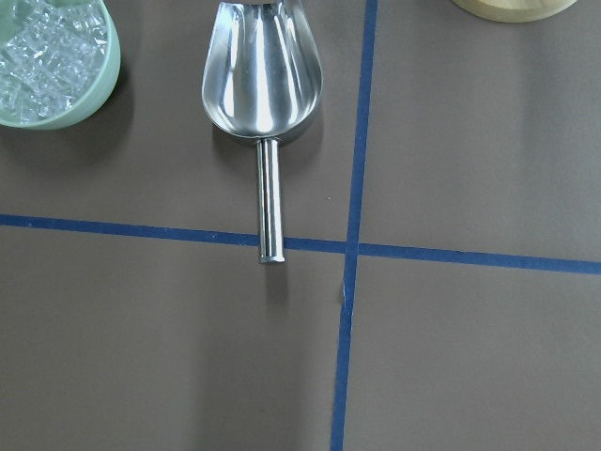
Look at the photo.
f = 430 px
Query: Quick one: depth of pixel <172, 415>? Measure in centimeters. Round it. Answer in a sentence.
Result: Relative to the camera, pixel <172, 415> sits at a depth of 36 cm.
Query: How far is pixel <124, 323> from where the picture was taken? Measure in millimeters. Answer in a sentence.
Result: The distance from the camera to pixel <124, 323> is 374 mm.
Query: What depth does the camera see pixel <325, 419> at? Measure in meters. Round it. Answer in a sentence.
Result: Pixel <325, 419> appears at a camera distance of 0.35 m.
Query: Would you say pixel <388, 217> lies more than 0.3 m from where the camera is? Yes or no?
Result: Yes
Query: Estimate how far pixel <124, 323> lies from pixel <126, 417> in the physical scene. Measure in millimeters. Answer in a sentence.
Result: Going straight from pixel <126, 417> to pixel <124, 323> covers 78 mm.
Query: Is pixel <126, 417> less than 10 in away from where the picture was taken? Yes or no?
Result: No
